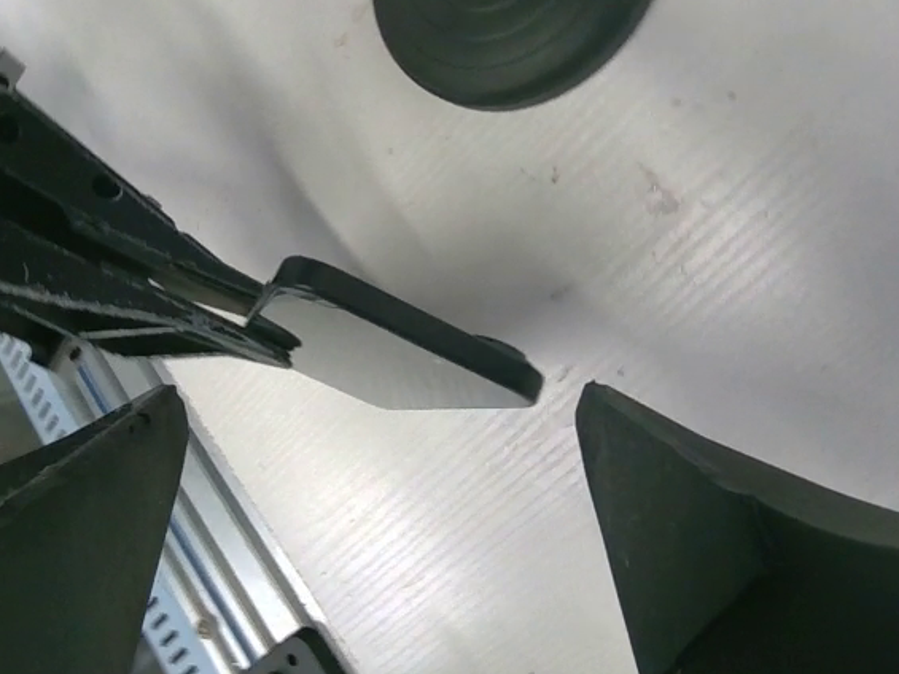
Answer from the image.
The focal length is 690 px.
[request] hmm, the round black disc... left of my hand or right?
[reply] Right
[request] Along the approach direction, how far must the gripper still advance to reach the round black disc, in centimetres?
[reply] 15.7 cm
